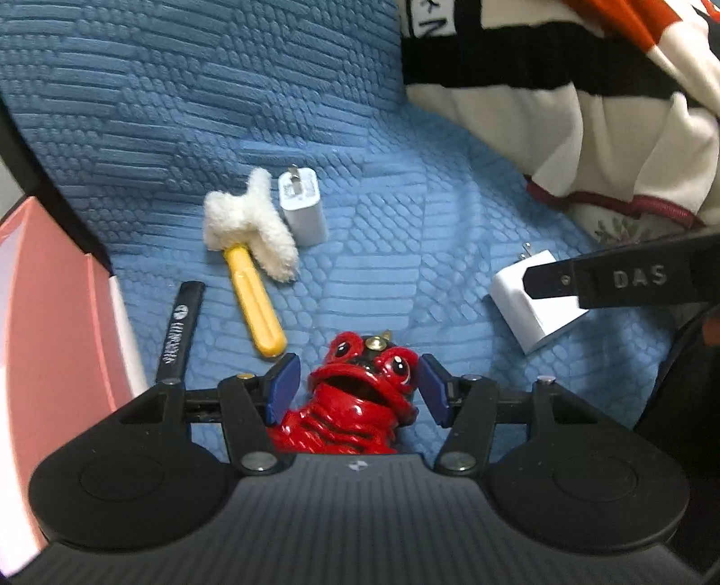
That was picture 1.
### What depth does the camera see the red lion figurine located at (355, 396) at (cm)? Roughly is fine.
Approximately 15 cm.

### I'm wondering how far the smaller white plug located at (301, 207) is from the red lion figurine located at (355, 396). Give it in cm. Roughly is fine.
approx 14 cm

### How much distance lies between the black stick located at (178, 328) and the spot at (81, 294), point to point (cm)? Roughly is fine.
~9 cm

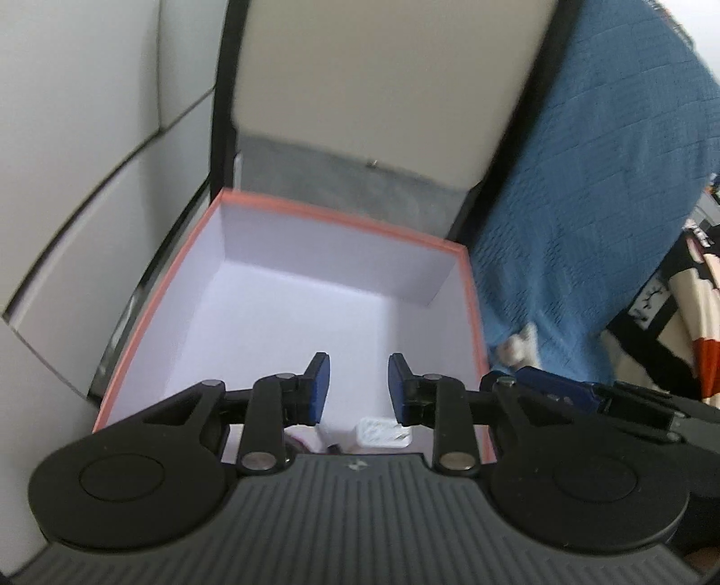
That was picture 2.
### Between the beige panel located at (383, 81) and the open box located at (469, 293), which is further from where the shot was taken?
the open box

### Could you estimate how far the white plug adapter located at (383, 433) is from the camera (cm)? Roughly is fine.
About 30 cm.

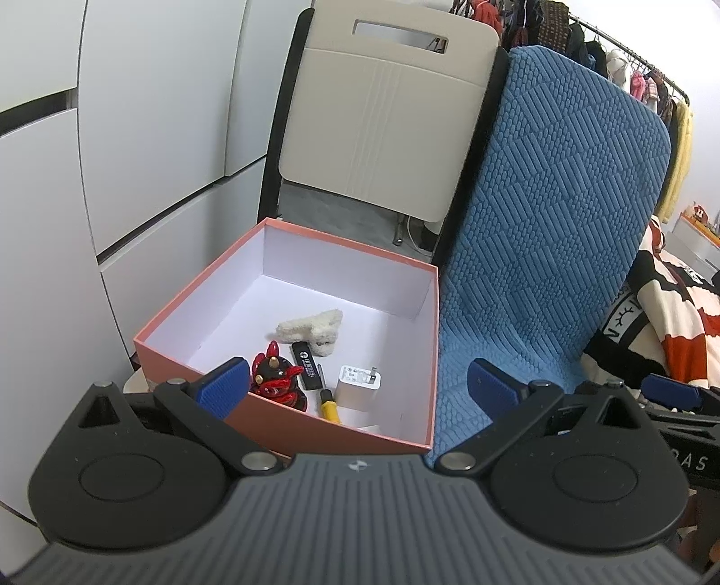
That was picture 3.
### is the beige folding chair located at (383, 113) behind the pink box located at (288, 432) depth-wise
Yep

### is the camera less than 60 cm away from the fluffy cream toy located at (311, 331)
Yep

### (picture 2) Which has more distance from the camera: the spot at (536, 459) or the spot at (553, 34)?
the spot at (553, 34)

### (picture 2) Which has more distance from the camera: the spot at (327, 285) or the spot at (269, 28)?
The spot at (327, 285), it's more distant.

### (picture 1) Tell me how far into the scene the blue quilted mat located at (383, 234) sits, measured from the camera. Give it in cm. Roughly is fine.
It's roughly 26 cm from the lens.

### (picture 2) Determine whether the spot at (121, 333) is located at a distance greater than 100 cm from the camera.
Nope

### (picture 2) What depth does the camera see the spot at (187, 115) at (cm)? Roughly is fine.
Maybe 49 cm.

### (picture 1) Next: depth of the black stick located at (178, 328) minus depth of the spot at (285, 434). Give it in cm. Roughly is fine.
Around 10 cm deeper.

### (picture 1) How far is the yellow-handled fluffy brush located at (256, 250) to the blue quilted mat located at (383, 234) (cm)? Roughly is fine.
Close to 10 cm.

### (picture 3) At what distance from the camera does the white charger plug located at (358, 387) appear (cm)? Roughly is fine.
Approximately 40 cm.

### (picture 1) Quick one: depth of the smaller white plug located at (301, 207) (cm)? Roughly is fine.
23 cm or so.

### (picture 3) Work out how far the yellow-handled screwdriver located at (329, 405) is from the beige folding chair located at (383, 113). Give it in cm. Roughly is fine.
Looks like 44 cm.

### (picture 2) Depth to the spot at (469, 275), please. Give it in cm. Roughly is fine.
Approximately 38 cm.

